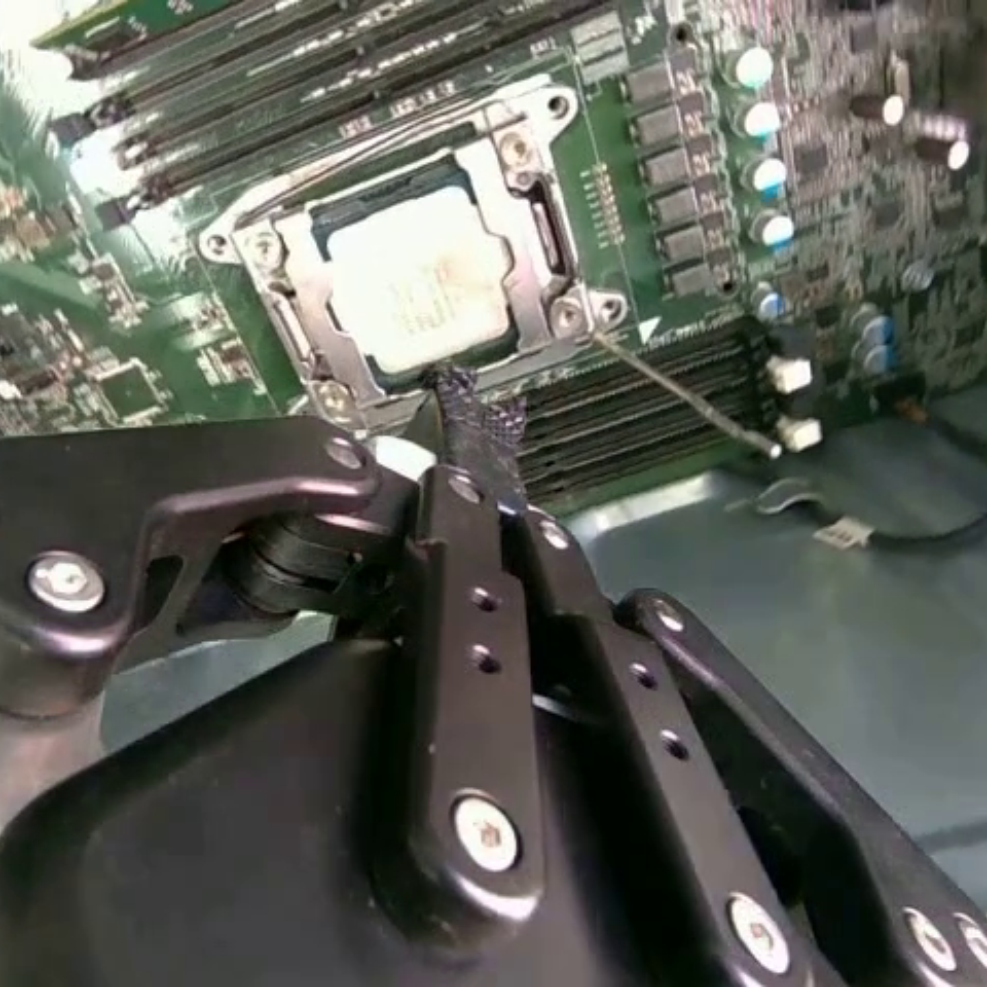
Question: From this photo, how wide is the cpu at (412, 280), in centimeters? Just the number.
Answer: 5

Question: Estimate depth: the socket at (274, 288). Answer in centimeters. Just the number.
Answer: 22

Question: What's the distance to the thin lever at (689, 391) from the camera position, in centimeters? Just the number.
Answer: 24

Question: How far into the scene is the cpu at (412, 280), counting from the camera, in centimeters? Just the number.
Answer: 22

